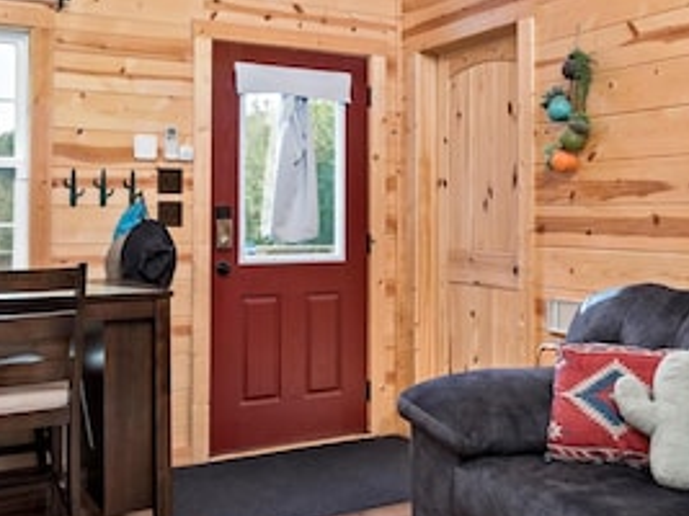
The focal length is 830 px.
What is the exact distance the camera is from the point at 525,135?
12.1 ft

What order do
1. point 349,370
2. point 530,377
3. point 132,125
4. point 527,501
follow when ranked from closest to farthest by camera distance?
point 527,501 < point 530,377 < point 132,125 < point 349,370

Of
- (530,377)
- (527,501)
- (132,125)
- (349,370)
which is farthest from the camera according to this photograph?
(349,370)

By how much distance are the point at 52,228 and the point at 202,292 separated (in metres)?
0.78

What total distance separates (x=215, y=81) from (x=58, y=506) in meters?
2.08

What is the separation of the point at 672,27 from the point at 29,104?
2659 millimetres

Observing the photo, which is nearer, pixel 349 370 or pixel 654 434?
pixel 654 434

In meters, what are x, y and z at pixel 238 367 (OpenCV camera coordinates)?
(-0.54, 0.55, 4.22)

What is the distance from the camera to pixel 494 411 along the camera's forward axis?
249cm

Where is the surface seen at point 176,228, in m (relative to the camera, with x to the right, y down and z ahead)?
(-0.81, -0.14, 3.97)

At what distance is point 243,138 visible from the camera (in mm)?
4176

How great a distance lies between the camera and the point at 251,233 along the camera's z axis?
4.23 m

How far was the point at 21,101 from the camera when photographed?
3.66 meters

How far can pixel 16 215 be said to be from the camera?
12.0ft

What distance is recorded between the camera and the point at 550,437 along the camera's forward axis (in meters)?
2.46

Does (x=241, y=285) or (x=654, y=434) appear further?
(x=241, y=285)

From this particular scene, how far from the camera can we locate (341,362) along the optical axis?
4.51m

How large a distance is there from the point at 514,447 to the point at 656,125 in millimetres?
1414

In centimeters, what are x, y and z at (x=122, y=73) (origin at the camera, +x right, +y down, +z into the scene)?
(-103, -86, 382)

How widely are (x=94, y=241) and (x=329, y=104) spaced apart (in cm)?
145

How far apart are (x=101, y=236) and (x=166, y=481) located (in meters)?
1.22

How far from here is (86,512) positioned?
11.0 feet

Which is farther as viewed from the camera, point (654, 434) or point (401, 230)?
point (401, 230)
